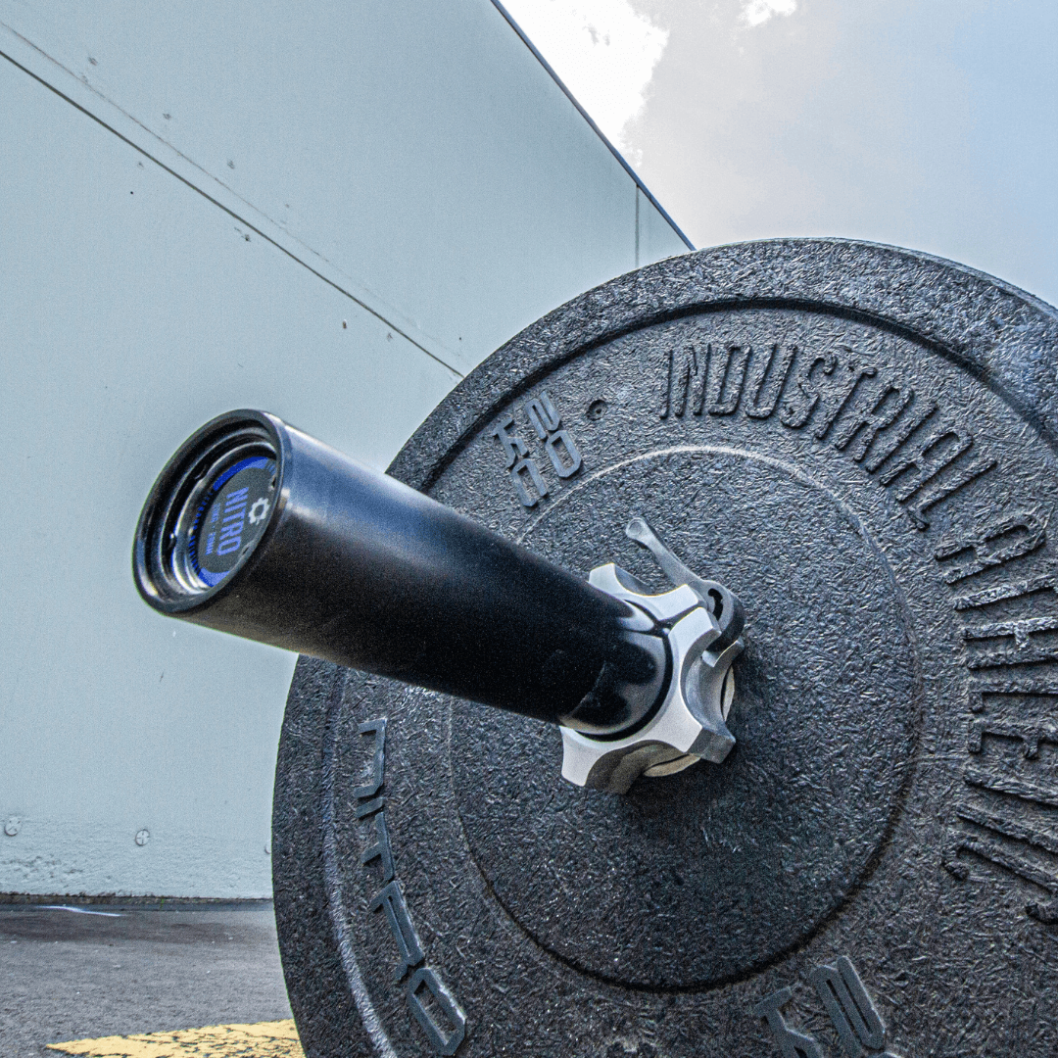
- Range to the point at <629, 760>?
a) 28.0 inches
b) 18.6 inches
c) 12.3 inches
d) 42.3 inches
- b)
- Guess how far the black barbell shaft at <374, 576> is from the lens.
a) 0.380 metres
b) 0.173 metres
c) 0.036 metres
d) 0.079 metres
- a)
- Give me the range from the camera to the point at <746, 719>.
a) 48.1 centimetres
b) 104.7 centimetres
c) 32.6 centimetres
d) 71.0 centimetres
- a)
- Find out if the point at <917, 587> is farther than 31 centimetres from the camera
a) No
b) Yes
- b)
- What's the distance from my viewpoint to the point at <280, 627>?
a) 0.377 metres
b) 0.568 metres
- a)
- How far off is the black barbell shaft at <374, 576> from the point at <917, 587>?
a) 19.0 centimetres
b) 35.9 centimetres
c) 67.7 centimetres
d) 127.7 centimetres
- a)
